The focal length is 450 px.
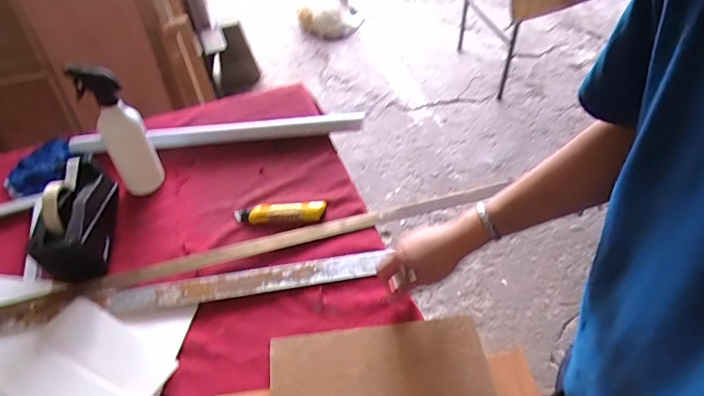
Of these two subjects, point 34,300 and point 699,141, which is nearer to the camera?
point 699,141

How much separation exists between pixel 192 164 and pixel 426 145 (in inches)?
53.59

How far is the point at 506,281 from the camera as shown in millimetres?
1512

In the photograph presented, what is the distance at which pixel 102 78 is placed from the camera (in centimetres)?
67.9

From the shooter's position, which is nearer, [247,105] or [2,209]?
[2,209]

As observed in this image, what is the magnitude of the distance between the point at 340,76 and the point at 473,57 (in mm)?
763

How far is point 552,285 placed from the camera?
59.79 inches

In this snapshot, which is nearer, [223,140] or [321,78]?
[223,140]

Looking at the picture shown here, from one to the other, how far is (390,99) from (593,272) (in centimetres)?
193.8

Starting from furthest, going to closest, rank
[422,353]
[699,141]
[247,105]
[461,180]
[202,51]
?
[202,51], [461,180], [247,105], [422,353], [699,141]

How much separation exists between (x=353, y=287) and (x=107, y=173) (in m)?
0.506

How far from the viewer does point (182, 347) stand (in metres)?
0.612

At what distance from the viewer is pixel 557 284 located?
4.988ft

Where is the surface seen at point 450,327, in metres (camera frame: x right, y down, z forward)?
(0.133, 0.176, 0.605)

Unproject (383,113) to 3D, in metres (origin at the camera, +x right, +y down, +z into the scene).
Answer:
(0.159, -0.423, 2.240)

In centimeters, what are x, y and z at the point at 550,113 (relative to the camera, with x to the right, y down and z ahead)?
(97.3, -41.6, 218.5)

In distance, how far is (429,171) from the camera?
6.327 ft

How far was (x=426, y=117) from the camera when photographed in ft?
7.267

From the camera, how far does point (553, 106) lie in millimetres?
2223

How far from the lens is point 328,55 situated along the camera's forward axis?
8.814 feet

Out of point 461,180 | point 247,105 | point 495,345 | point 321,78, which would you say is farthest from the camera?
point 321,78

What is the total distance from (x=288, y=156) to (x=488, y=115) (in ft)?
5.158

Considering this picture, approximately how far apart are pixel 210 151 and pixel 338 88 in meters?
1.604
